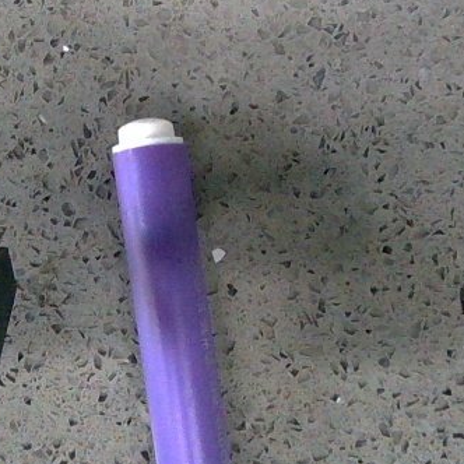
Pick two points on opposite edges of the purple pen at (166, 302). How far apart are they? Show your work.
True size ~ 1.6 cm
Edge pixels: (132, 308), (207, 297)
Size in the image = sqrt((207 - 132)**2 + (308 - 297)**2) = 76 px
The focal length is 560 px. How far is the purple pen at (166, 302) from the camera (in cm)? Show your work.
Depth = focal length * true size / size in the image = 560 * 1.6 / 76 = 11.8 cm
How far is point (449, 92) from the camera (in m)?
0.131
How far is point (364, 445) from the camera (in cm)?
12.3
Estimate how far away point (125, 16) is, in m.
0.134
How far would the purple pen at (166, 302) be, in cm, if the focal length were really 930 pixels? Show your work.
Depth = focal length * true size / size in the image = 930 * 1.6 / 76 = 19.6 cm
